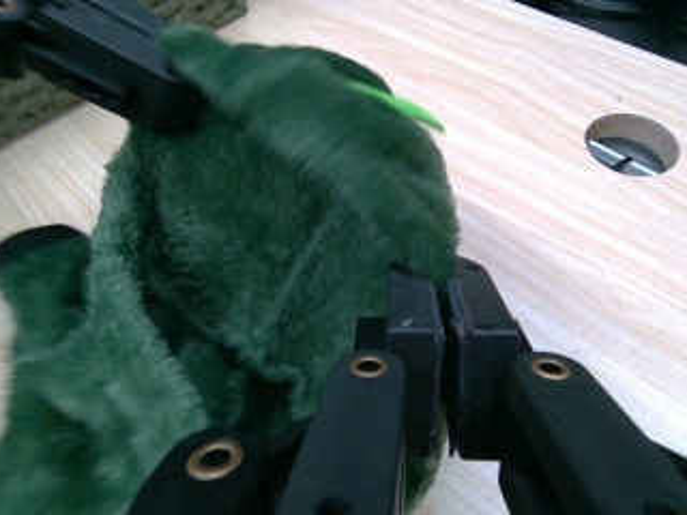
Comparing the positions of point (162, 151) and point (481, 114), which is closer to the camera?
point (162, 151)

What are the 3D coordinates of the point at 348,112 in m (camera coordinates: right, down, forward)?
(0.001, -0.029, 0.094)

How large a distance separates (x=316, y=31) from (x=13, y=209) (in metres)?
0.23

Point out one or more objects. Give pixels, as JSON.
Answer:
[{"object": "fleece", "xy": [254, 215]}]

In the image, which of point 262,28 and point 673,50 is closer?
point 262,28

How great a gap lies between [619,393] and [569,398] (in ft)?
0.48

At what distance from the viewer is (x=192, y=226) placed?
14.8cm

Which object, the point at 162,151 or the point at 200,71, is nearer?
the point at 200,71

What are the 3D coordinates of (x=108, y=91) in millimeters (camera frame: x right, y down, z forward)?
(-58, -42, 122)

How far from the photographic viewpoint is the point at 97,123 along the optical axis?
0.32 metres

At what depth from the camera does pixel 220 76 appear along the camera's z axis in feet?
0.33

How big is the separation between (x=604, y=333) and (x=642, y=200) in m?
0.08

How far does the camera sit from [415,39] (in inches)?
12.78

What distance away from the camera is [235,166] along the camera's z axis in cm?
12.6

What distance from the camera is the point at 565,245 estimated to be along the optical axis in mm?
218

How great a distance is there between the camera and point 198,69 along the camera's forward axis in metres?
0.10

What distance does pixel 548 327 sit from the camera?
0.20 metres

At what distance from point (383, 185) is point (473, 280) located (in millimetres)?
26
